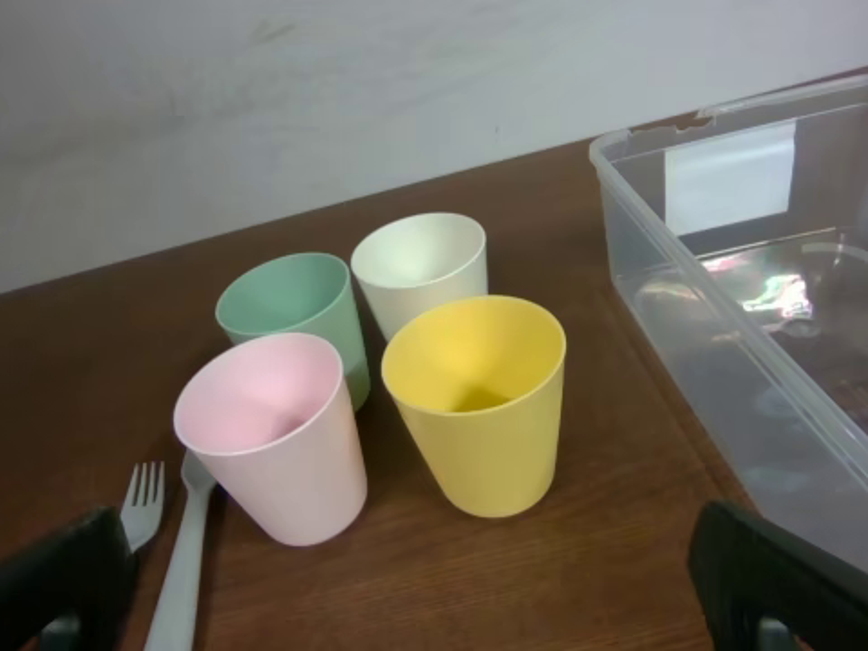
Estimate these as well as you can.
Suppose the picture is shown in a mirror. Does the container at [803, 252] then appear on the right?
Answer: no
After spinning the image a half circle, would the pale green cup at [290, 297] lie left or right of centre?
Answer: right
